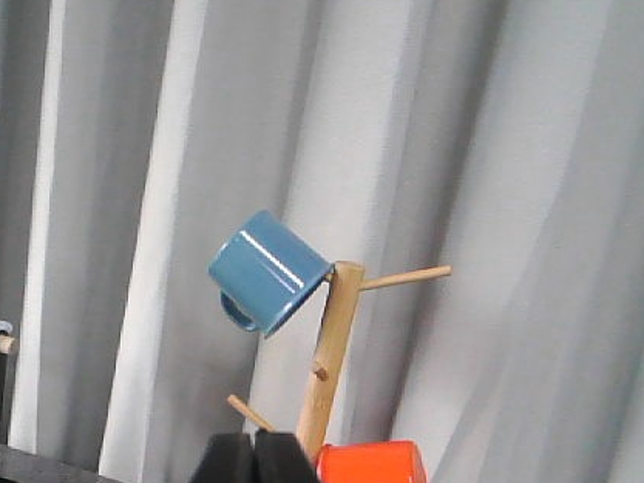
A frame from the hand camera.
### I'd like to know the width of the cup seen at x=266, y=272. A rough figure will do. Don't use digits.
seventy-one millimetres

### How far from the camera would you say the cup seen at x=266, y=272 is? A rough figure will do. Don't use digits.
five hundred twenty-nine millimetres

